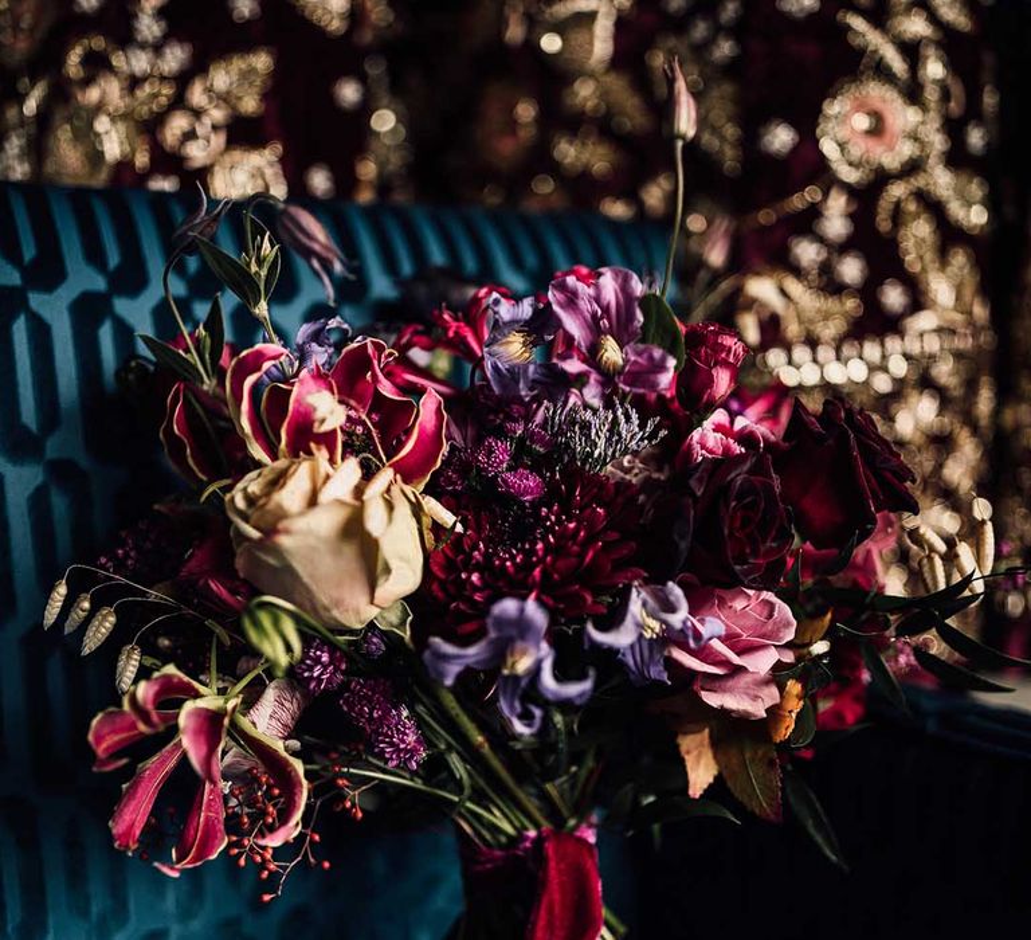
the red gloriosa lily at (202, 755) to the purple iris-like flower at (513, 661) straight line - 4.5 in
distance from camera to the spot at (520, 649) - 21.4 in
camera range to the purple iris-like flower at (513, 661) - 21.4 in
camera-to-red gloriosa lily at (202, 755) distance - 22.1 in
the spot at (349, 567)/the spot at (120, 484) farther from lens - the spot at (120, 484)
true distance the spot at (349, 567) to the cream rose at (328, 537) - 0.5 in
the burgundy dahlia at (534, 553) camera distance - 22.5 in
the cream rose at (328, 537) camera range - 20.9 in
